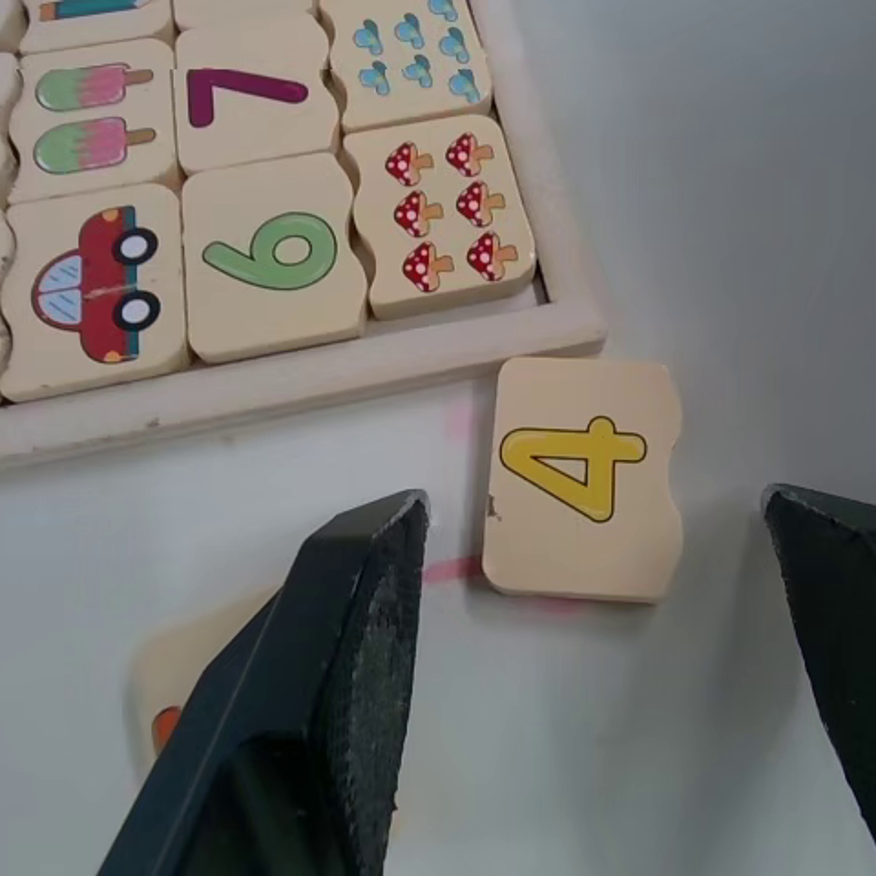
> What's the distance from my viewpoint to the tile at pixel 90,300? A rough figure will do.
11cm.
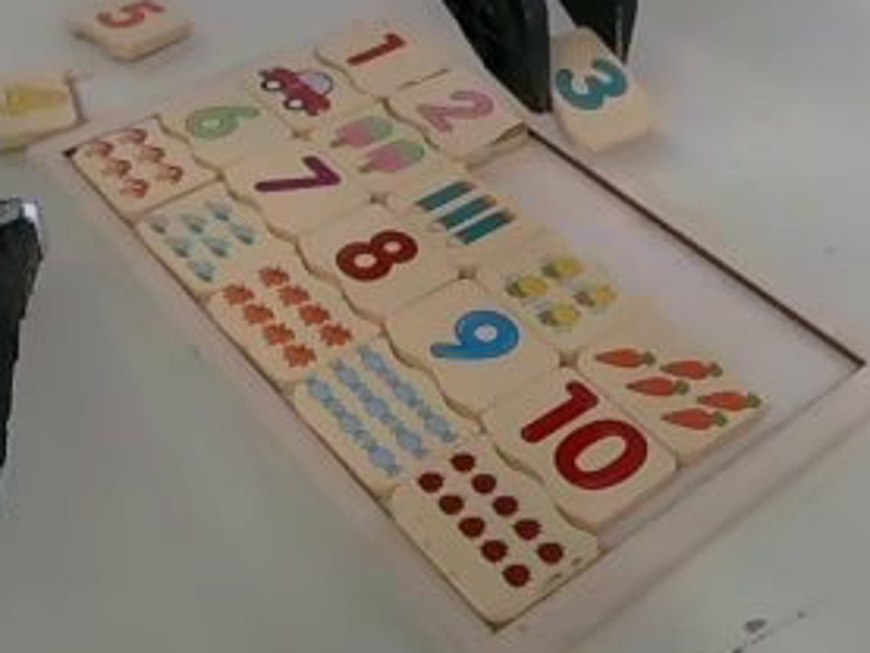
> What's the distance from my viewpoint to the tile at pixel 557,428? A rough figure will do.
26cm.
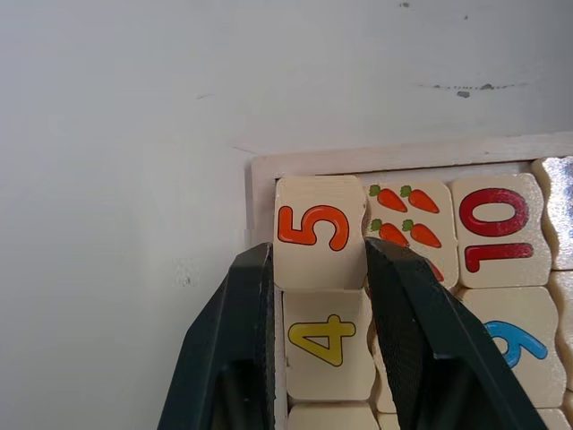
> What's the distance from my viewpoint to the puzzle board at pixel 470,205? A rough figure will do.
11cm.
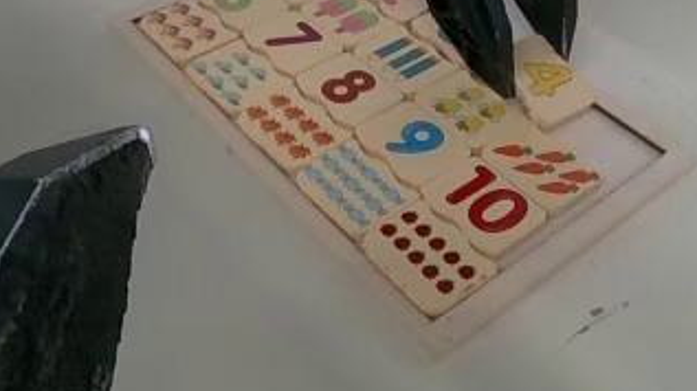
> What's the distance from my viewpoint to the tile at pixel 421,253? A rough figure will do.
27cm.
